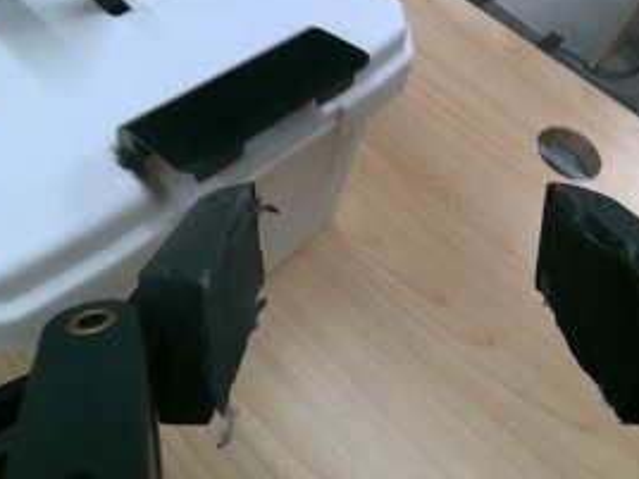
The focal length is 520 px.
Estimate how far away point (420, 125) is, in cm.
36.2
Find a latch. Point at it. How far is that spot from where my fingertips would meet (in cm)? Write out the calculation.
Where the fingertips would meet: at (400, 222), depth ≈ 11.2 cm
Latch: at (244, 96), depth ≈ 13.7 cm
Forward = object depth - fingertip depth = 13.7 - 11.2 = 2.5 cm
Right of the fingertips ≈ -3.9 cm
Down from the fingertips ≈ -3.2 cm
Straight-line distance = sqrt(forward^2 + right^2 + down^2) = sqrt(2.5^2 + (-3.9)^2 + (-3.2)^2) = 5.6 cm
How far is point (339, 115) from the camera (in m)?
0.18
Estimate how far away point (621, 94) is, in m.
1.42
